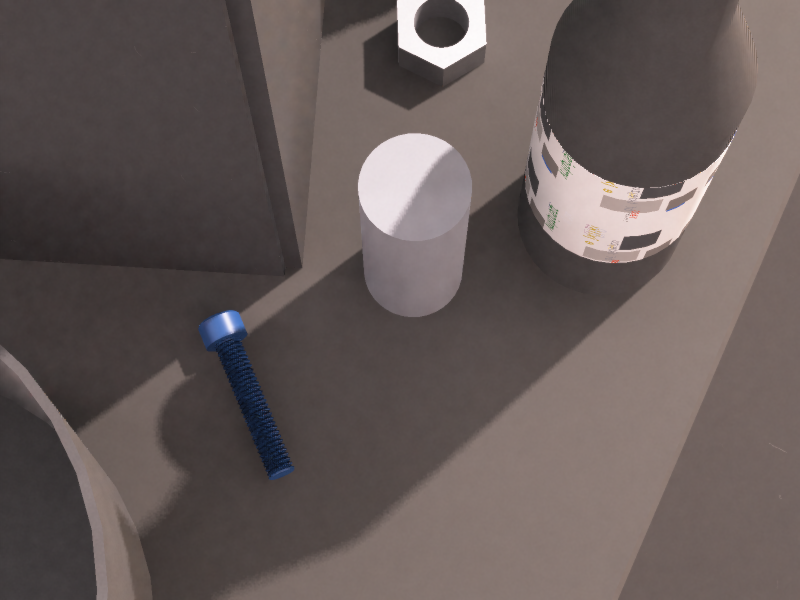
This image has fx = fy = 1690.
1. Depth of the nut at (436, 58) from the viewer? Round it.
Depth: 62 centimeters.
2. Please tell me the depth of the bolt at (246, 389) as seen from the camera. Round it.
I'd estimate 59 centimeters.
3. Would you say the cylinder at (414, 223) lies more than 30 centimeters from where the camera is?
Yes.
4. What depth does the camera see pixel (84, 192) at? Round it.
Around 54 centimeters.
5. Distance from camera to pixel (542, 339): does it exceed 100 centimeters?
No.
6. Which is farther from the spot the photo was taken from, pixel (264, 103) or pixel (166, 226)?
It would be pixel (166, 226).
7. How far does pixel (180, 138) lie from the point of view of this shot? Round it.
I'd say 48 centimeters.
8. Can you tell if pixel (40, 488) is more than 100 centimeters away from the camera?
No.
